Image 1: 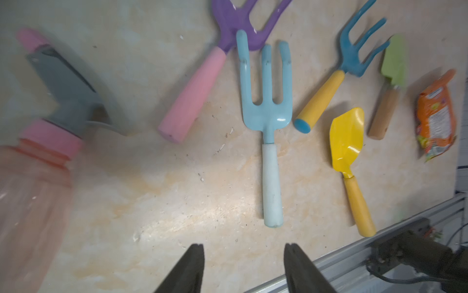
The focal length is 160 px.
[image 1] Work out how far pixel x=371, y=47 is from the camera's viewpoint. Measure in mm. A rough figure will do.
approx. 273 millimeters

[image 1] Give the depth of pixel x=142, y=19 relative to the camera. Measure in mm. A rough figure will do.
approx. 154 millimeters

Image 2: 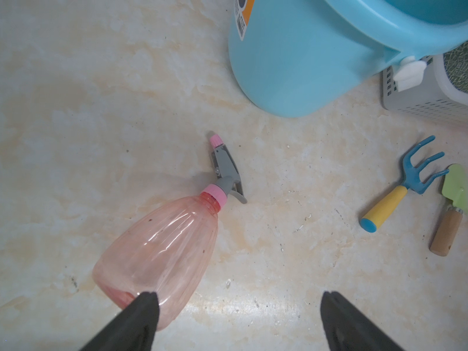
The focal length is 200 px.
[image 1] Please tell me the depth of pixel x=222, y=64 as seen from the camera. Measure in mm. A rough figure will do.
approx. 176 millimeters

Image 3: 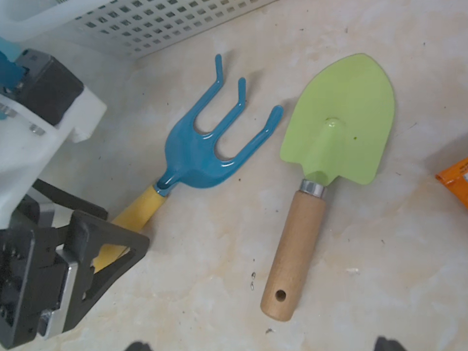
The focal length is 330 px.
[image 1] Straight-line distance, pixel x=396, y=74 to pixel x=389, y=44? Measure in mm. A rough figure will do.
approx. 51 millimeters

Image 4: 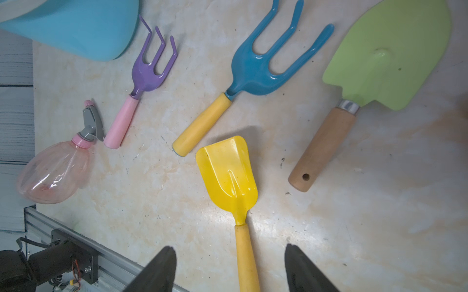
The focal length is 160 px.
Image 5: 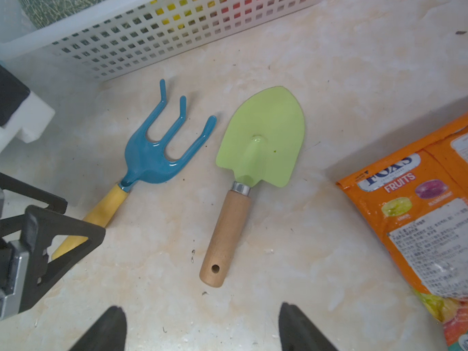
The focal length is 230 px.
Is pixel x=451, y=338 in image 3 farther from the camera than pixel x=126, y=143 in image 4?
no

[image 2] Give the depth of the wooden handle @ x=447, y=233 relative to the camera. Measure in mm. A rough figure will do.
approx. 334 millimeters

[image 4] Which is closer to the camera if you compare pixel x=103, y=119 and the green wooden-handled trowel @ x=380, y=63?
the green wooden-handled trowel @ x=380, y=63

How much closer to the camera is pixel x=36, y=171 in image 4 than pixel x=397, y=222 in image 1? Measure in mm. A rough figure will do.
52 millimeters

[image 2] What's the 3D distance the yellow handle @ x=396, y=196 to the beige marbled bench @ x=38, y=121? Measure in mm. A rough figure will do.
approx. 493 millimeters

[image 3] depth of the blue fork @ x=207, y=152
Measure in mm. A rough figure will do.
approx. 270 millimeters

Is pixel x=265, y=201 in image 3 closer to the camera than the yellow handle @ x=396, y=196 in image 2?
yes

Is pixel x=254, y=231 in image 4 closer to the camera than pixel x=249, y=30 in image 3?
yes

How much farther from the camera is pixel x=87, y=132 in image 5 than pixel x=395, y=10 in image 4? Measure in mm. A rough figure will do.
118 millimeters

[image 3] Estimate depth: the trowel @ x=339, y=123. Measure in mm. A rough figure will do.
approx. 224 millimeters

